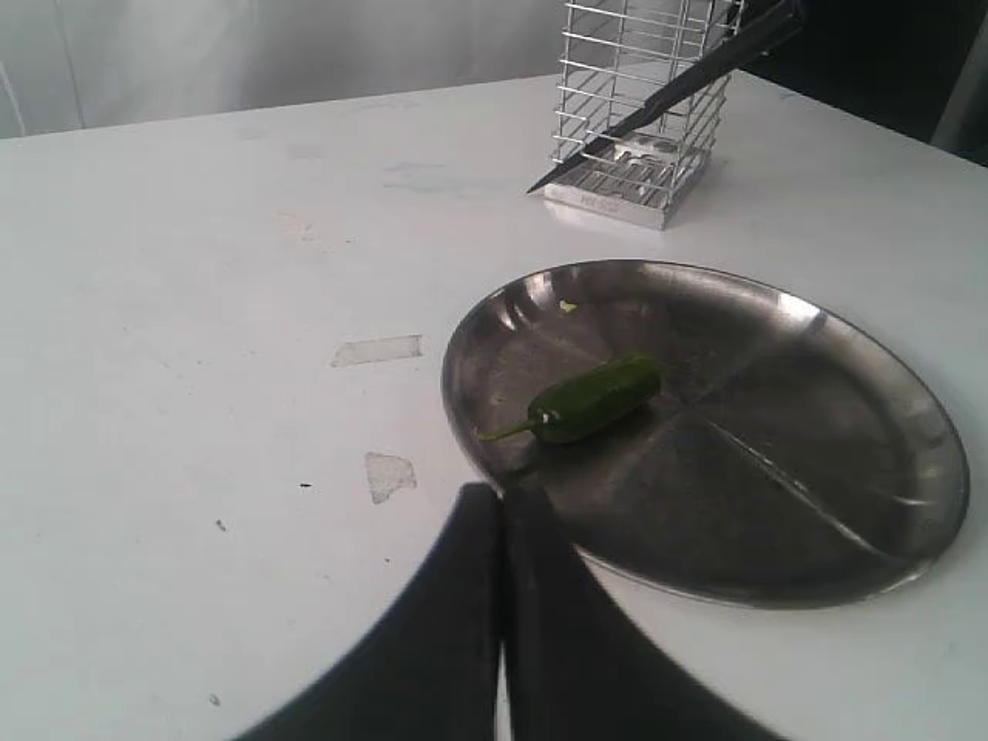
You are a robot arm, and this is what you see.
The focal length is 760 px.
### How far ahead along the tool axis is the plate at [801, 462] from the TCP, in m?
0.220

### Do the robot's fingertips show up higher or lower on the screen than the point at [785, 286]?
lower

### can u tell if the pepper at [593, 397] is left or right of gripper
right

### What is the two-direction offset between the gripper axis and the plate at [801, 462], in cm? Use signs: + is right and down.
+14.6, +11.3

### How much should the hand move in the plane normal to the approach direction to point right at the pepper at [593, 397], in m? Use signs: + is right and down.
+0.046, +0.081

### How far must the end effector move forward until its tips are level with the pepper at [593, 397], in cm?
22.5

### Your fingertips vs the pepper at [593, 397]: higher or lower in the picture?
lower

